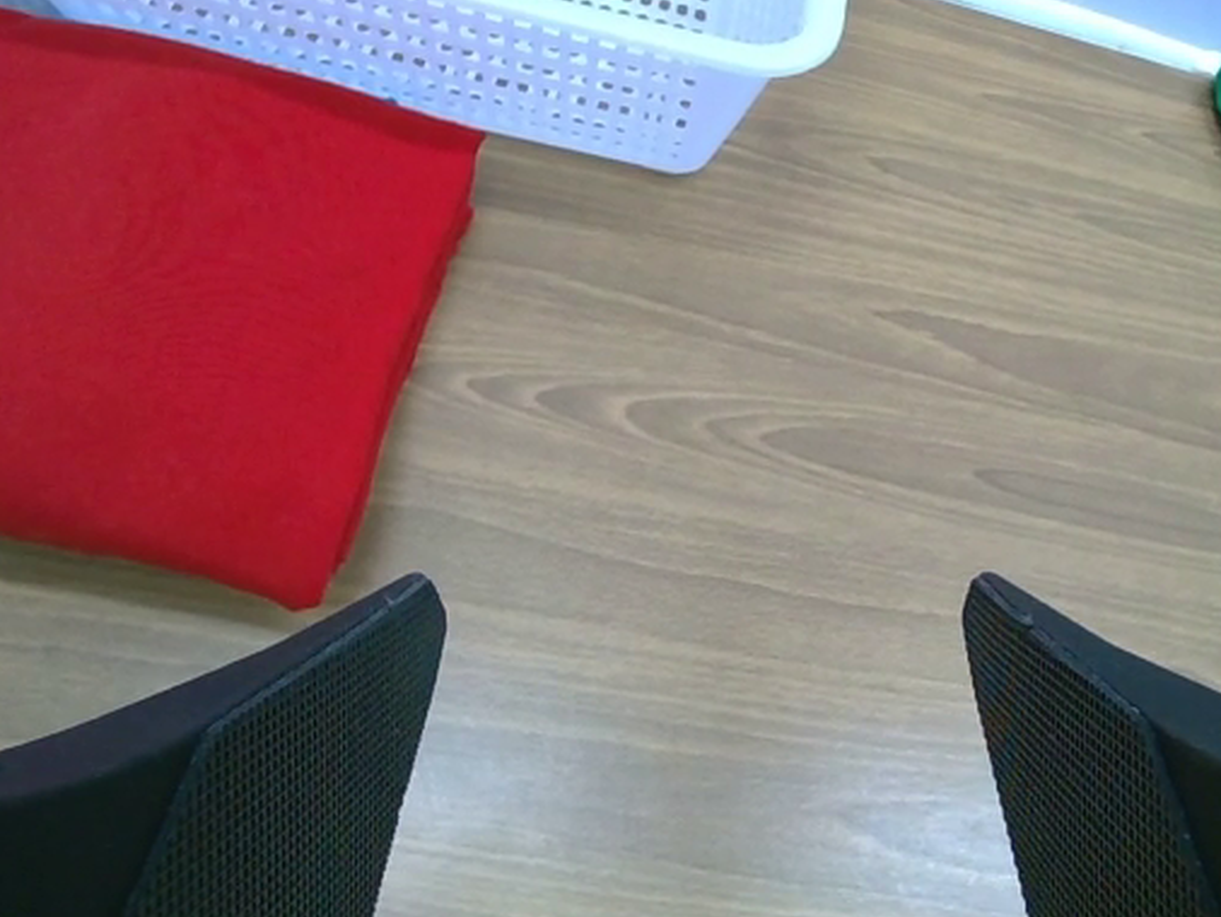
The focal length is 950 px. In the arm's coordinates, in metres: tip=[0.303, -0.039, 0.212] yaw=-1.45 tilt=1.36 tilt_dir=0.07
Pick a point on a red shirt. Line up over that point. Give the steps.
Red shirt: pixel (165, 324)
Where the gripper would land: (591, 799)
Gap right in the picture ≈ -0.154 m
Gap up in the picture ≈ 0.137 m
Picture right, in the arm's axes = (cos(yaw), sin(yaw)) = (cos(-1.45), sin(-1.45)) = (0.121, -0.993)
Picture up, in the arm's axes = (-sin(yaw), cos(yaw)) = (0.993, 0.121)
Move = gap right × picture right + gap up × picture up = -0.154 × (0.121, -0.993) + 0.137 × (0.993, 0.121) = (0.117, 0.169) m
Goal = tip + move = (0.303, -0.039) + (0.117, 0.169) = (0.420, 0.130) m
Distance to move = √(0.117² + 0.169²) = 0.206 m
Lined up before moving (within 0.02 m)? 0.206 ≥ 0.02, so no
